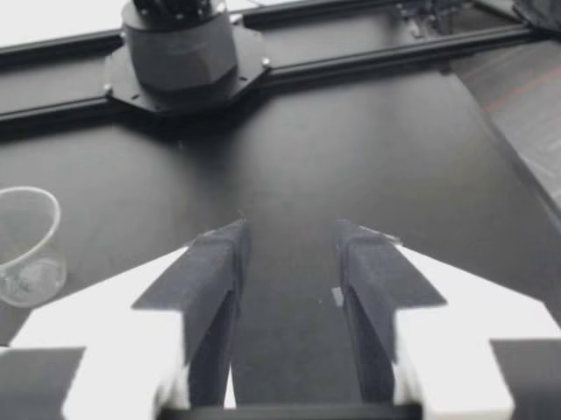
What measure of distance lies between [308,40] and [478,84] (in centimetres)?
135.2

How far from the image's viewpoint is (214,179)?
563mm

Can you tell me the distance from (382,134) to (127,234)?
0.920 feet

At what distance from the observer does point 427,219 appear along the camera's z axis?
1.677 ft

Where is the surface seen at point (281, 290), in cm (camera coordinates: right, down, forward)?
(-1.4, 7.0, 46.5)

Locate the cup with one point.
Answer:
[26,246]

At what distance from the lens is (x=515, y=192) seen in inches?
20.78

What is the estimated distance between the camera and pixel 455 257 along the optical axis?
1.570 feet

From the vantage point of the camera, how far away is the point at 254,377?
41.3 cm

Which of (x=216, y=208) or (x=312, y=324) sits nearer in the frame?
(x=312, y=324)

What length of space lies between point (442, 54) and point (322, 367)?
450 mm

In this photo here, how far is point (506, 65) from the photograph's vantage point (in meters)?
2.001

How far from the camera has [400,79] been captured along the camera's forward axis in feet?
2.190

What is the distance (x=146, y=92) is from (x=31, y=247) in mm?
221

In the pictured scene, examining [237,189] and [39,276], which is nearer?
[39,276]

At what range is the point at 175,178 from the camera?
568 mm

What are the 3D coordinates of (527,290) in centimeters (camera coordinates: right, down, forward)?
(18.5, 6.8, 45.1)
